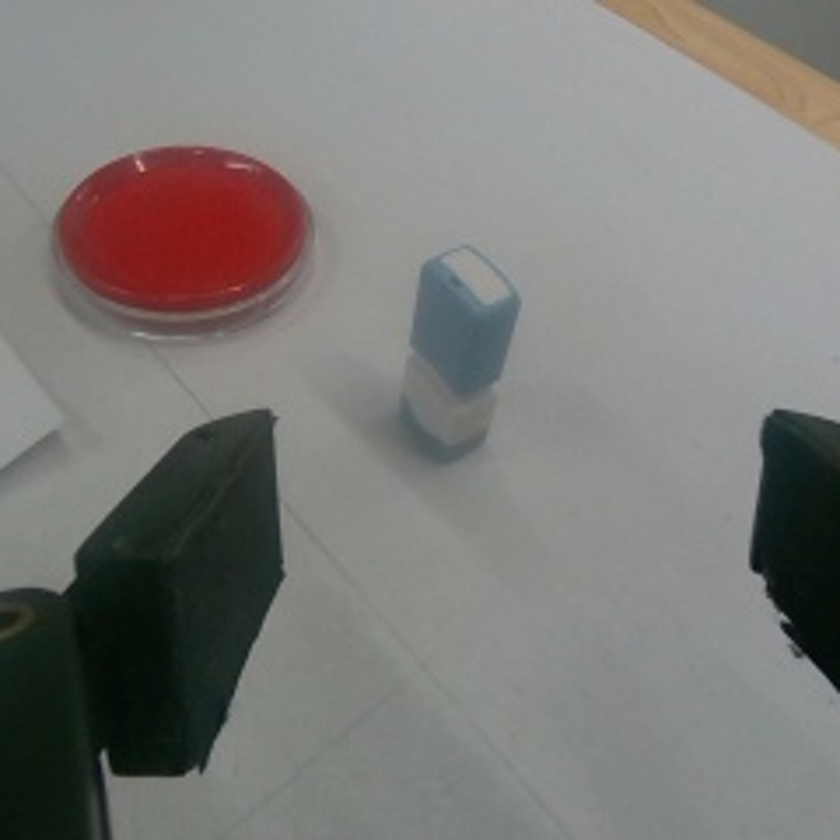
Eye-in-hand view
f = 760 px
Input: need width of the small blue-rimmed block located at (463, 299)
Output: 0.024m
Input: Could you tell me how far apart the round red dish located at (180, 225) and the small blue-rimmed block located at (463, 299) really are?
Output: 0.118m
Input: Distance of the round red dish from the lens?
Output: 0.243m
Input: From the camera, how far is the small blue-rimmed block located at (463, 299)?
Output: 0.174m
